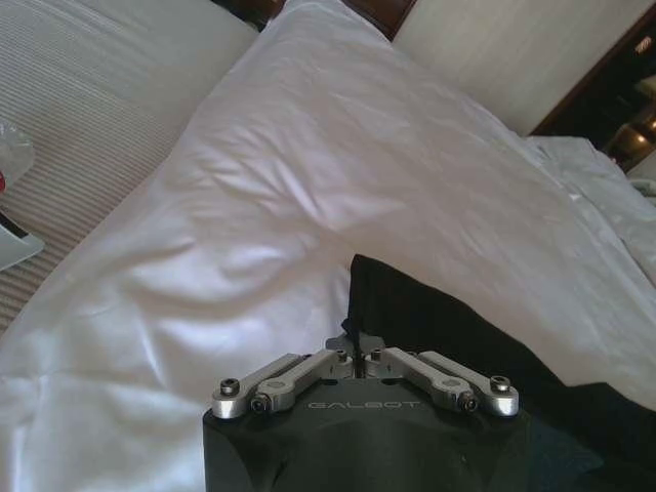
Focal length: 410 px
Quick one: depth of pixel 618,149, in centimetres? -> 229.0
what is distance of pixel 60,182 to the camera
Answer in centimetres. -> 51.2
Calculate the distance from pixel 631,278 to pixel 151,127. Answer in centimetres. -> 109.6
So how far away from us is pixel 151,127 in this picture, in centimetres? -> 68.6
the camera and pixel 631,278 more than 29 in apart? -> Yep
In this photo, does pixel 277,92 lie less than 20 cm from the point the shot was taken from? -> Nope
